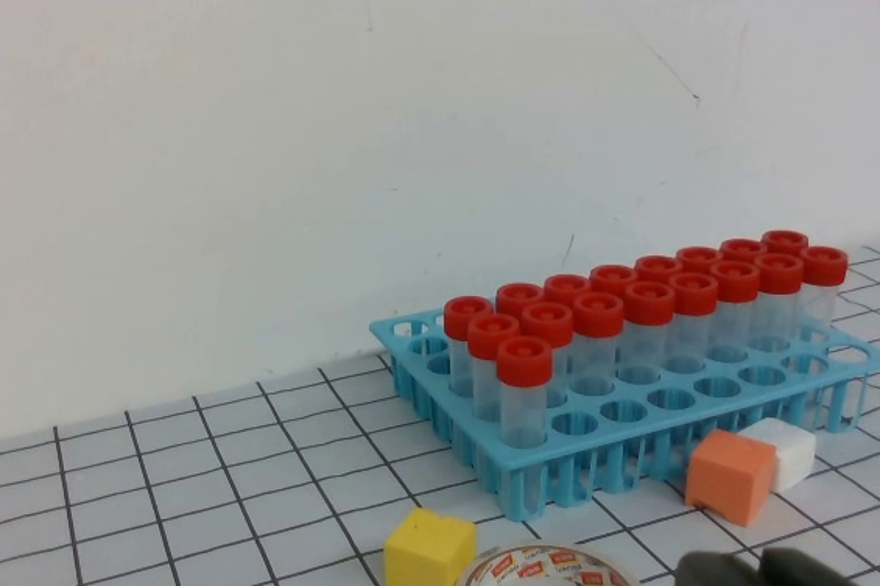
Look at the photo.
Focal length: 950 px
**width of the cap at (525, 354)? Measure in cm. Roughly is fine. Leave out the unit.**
3

